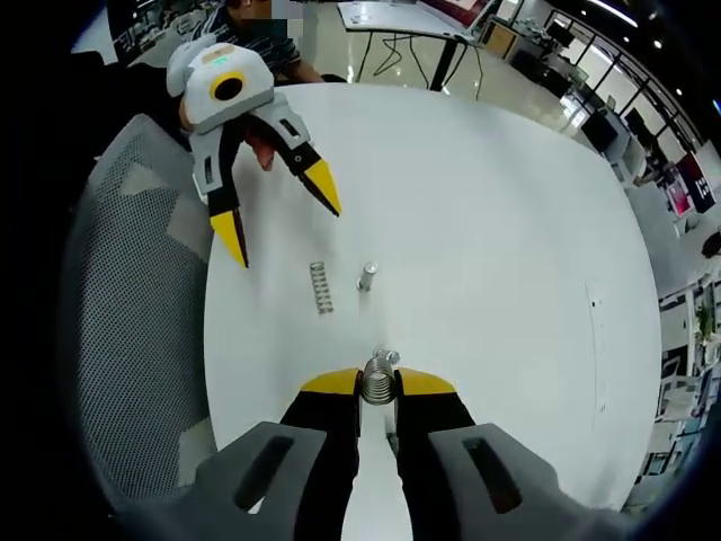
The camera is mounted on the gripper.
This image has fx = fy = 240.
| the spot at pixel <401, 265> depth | 26.3 cm |
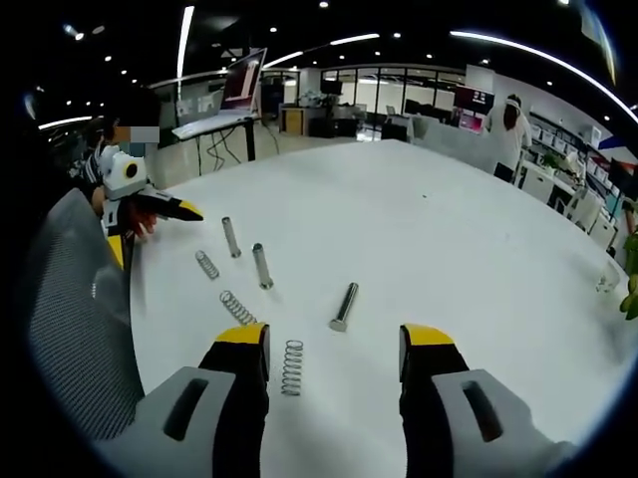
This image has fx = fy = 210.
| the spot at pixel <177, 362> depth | 14.6 cm |
